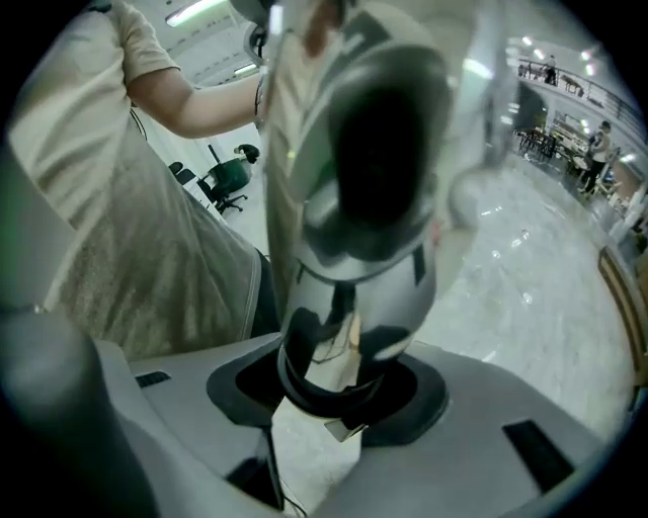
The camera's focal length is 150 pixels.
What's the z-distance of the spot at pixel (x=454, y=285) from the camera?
866 millimetres.
